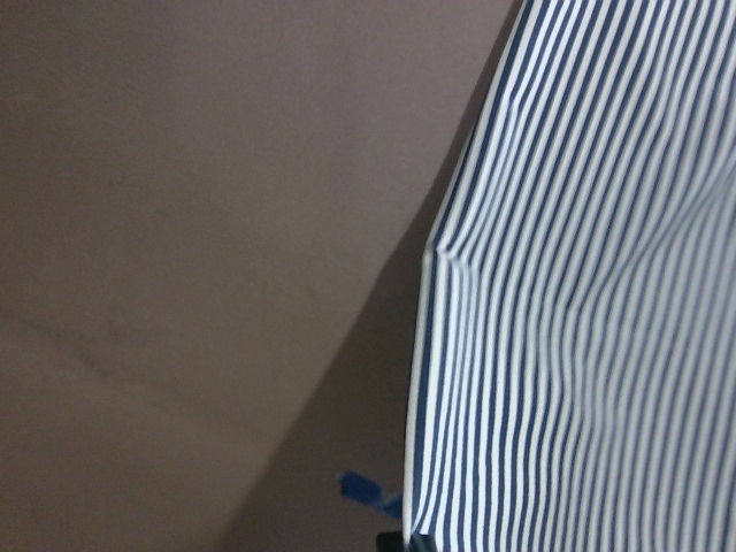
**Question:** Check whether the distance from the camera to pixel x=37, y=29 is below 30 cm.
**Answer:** yes

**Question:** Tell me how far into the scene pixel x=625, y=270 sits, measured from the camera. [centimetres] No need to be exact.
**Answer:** 21 cm

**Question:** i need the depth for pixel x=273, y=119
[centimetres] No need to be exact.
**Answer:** 20 cm

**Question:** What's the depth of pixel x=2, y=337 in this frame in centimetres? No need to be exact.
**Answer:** 19 cm

